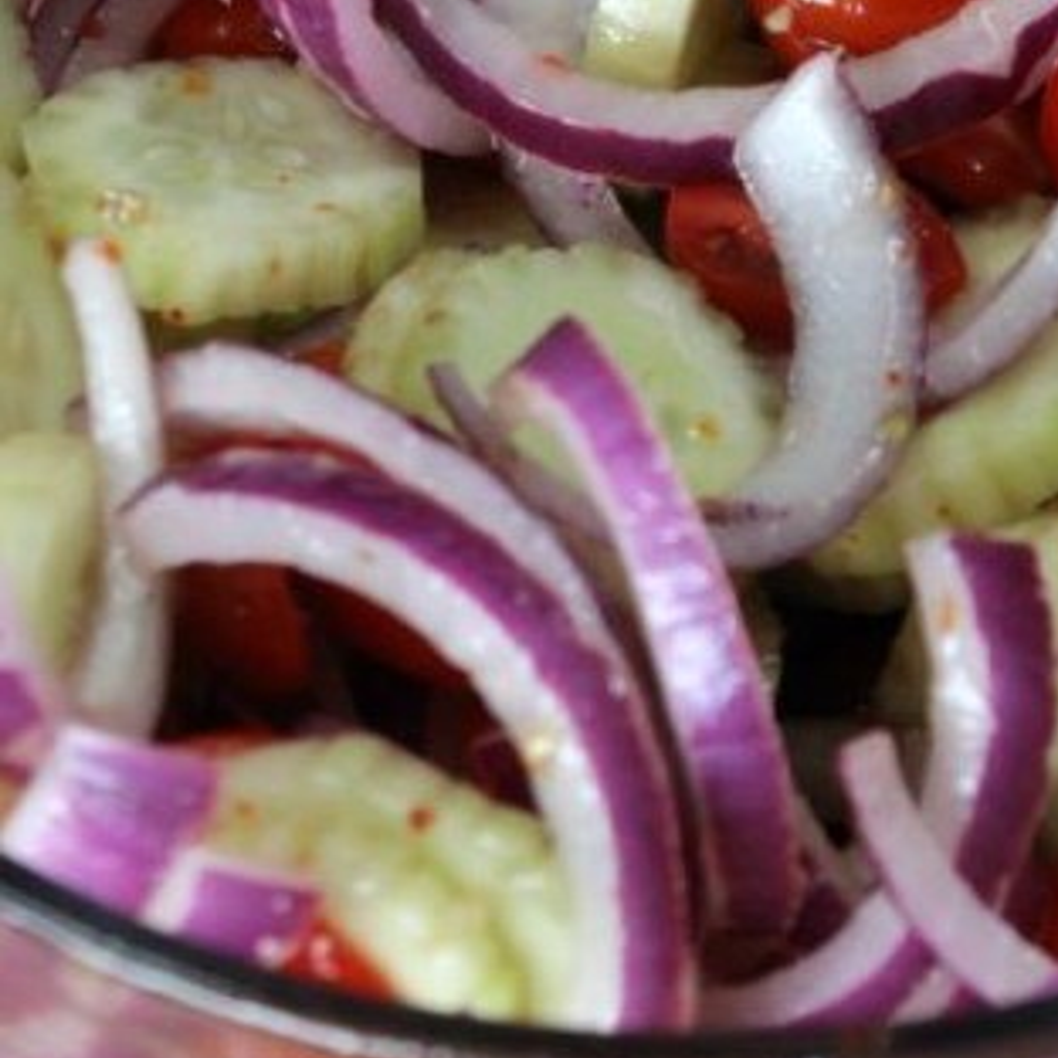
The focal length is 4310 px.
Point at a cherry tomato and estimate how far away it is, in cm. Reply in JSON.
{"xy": [754, 269], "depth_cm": 37.2}
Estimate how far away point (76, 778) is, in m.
0.308
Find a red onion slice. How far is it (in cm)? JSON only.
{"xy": [720, 113], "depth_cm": 37.5}
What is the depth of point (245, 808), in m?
0.310
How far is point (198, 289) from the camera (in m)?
0.362
